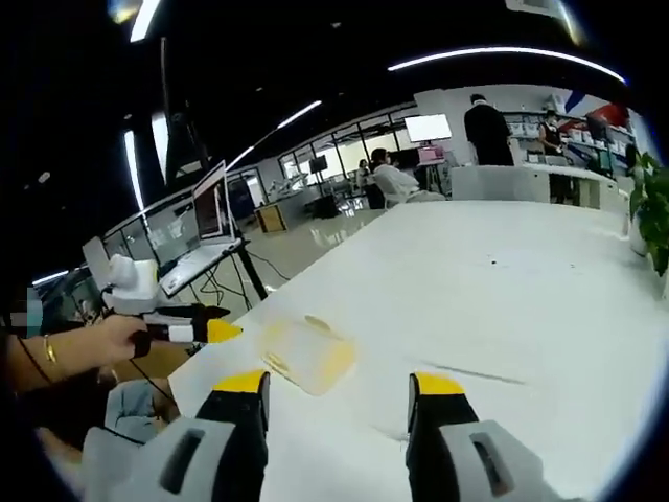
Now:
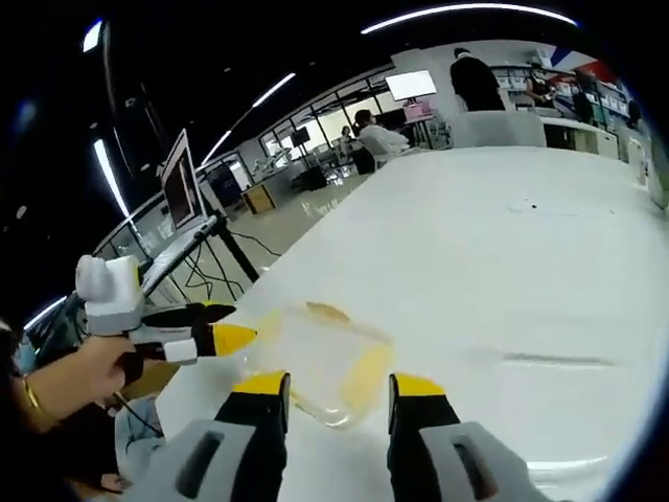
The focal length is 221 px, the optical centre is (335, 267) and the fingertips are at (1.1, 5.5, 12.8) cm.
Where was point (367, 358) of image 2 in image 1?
[338, 353]
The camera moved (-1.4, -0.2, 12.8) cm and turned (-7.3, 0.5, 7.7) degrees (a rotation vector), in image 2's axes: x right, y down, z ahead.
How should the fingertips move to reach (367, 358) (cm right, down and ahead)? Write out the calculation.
In image 1: (338, 353)
Lens distortion: small
Corrected for the turn = (338, 353) rotated by (7.3, -0.5, -7.7) degrees = (345, 321)
Disparity in y = 321 − 358 = -37 px
Pixels from centre = 321 − 267 = 54 px
Depth = (focal length × move down − pixels from centre × move ahead) ÷ disparity = (221 × (-0.2) − 54 × 12.8) ÷ (-37) = (-44.2 − 691.2) ÷ (-37) = -735.4 ÷ (-37) = 19.9 cm
Right of the camera ≈ 3.0 cm
Down from the camera ≈ 8.7 cm
Offset = (right, down, depth) − fingertips = (3.0, 8.7, 19.9) − (1.1, 5.5, 12.8) = (1.9, 3.2, 7.1) cm
Between the fingers? no
